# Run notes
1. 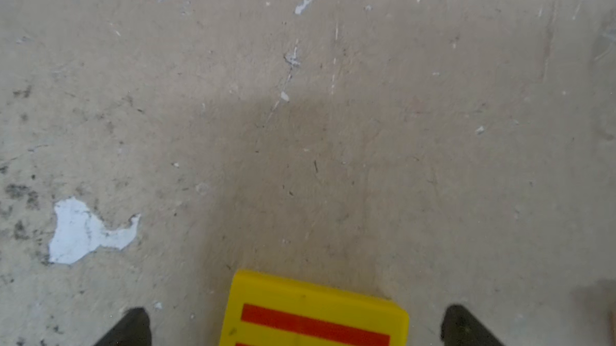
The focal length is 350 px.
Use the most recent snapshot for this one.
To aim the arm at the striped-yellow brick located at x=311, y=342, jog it 0.007 m right and 0.018 m down.
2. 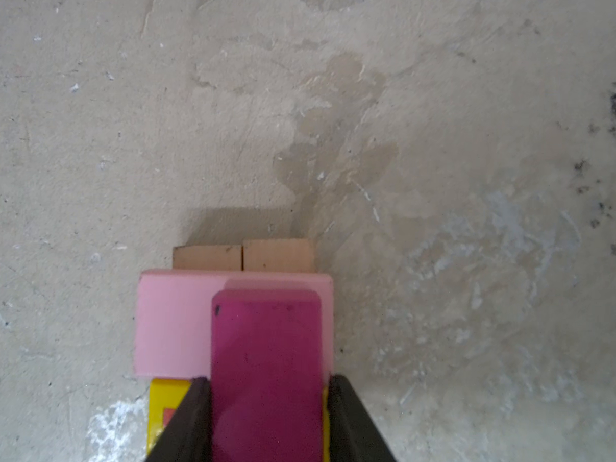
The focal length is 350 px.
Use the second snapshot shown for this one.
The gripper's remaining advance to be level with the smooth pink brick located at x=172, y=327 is 0.016 m.
